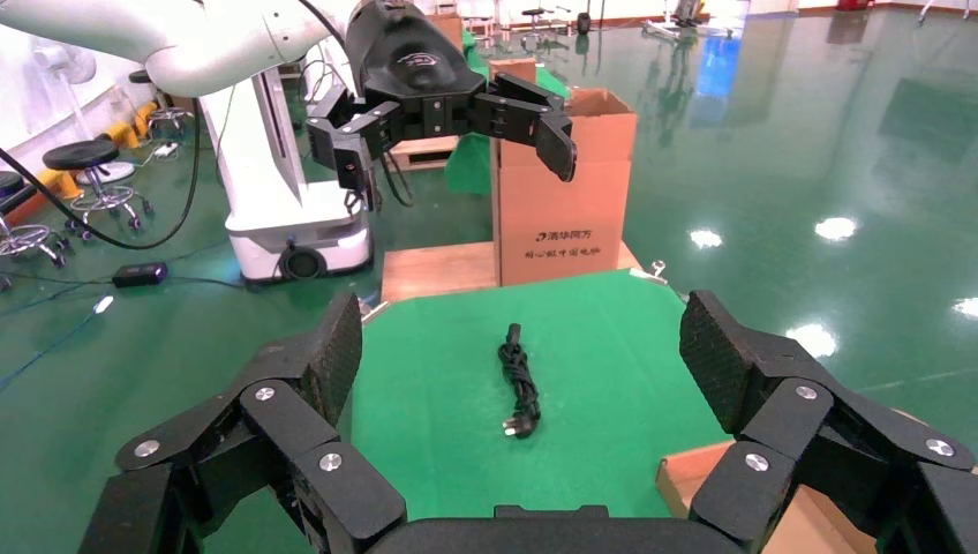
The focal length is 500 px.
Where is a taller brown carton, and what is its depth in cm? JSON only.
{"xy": [562, 218], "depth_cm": 149.6}
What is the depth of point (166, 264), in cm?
234.4
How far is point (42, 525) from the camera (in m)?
1.31
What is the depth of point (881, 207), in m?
2.27
